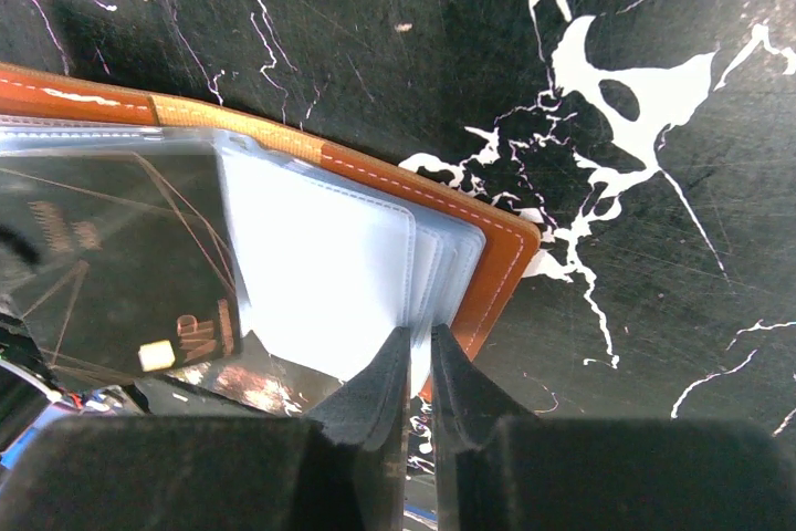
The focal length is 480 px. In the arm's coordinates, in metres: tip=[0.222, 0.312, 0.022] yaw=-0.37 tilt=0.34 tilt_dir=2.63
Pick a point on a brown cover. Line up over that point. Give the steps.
Brown cover: at (3, 89)
Spot straight below the gripper: (430, 307)
Error right in the picture ≈ -0.102 m
Error up in the picture ≈ 0.068 m
Picture right, in the arm's axes = (cos(yaw), sin(yaw)) = (cos(-0.37), sin(-0.37)) = (0.932, -0.362)
Picture up, in the arm's axes = (-sin(yaw), cos(yaw)) = (0.362, 0.932)
Move = error right · picture right + error up · picture up = -0.102 · (0.932, -0.362) + 0.068 · (0.362, 0.932) = (-0.070, 0.100) m
Goal = tip + move = (0.222, 0.312) + (-0.070, 0.100) = (0.152, 0.412) m
Distance to move = √((-0.070)² + 0.100²) = 0.122 m
Lined up before moving (within 0.02 m)? 0.122 ≥ 0.02, so no
